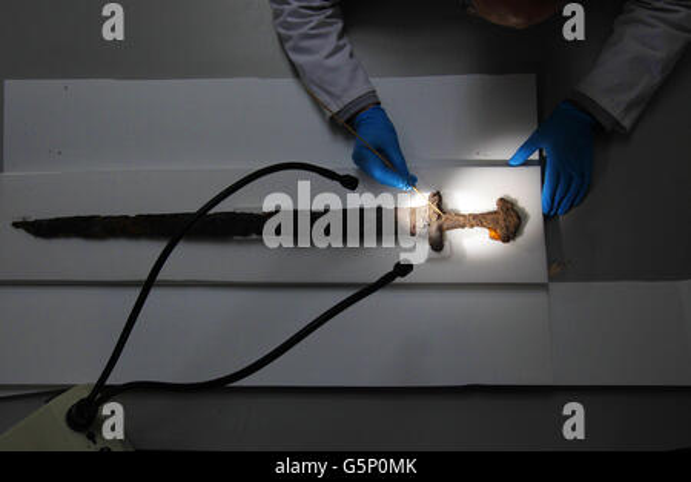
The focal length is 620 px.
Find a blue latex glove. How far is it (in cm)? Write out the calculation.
Position in the image: (562, 157)
Edge pixels: (559, 214), (565, 102)
Apparent size = √((565 − 559)² + (214 − 102)²) = 112 px
Real size ≈ 17.5 cm
Depth = focal length × real size ÷ apparent size = 620 × 17.5 ÷ 112 = 96.9 cm
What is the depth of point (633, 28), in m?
0.949
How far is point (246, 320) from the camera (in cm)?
95.6
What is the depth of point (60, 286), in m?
0.974
